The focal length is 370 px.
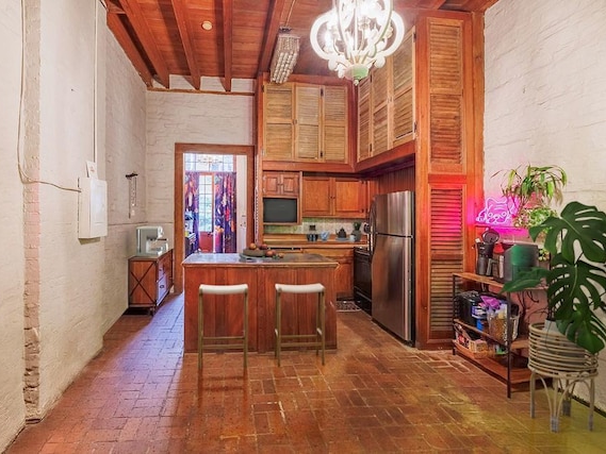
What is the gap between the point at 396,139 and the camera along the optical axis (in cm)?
416

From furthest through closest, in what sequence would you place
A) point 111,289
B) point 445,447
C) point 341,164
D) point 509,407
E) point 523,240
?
1. point 341,164
2. point 111,289
3. point 523,240
4. point 509,407
5. point 445,447

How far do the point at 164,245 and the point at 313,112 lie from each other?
294 cm

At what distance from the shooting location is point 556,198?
2.96m

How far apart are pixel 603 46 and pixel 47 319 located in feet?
13.5

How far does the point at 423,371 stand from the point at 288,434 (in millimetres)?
1475

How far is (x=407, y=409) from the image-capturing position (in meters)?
2.55

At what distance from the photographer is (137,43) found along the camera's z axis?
487cm

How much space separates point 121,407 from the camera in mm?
2498

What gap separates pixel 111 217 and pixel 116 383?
2078 millimetres

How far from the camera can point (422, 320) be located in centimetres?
373

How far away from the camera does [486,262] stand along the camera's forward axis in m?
3.34

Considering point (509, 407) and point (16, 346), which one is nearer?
point (16, 346)

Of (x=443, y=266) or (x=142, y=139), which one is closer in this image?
(x=443, y=266)

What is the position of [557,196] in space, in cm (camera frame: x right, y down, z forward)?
(197, -24, 294)

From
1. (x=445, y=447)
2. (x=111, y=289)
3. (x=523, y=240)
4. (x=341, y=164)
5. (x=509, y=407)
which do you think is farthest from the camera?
(x=341, y=164)

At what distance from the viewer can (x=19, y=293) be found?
7.29 feet

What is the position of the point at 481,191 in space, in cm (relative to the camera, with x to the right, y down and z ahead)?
(178, -35, 376)

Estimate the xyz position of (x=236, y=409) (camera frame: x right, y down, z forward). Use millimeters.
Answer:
(-445, 1231, 2492)

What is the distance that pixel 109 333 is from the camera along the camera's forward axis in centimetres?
406

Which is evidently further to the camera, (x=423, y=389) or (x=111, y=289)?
(x=111, y=289)

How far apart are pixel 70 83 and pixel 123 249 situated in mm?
2346

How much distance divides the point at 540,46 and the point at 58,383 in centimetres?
447
